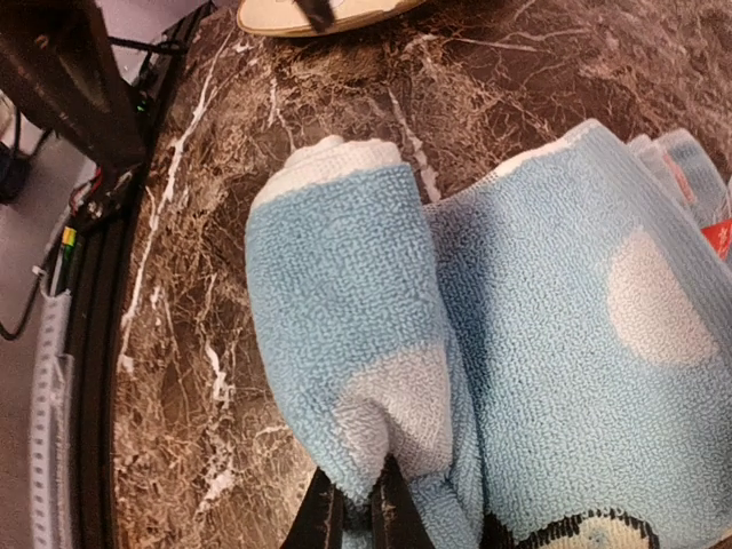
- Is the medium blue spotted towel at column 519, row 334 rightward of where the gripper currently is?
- Yes.
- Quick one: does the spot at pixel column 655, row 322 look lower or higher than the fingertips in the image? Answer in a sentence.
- In the image, the spot at pixel column 655, row 322 appears higher than the fingertips.
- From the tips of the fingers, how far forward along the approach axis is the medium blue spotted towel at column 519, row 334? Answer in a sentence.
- Ignoring sideways offset, the medium blue spotted towel at column 519, row 334 is ahead of the fingertips along the approach axis by 2.2 cm.
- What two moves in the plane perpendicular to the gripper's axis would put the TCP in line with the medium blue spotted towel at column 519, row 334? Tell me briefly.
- Shift 4.5 cm right and 3.0 cm up.
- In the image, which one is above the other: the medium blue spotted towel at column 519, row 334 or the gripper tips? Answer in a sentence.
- In the image, the medium blue spotted towel at column 519, row 334 is above the gripper tips.
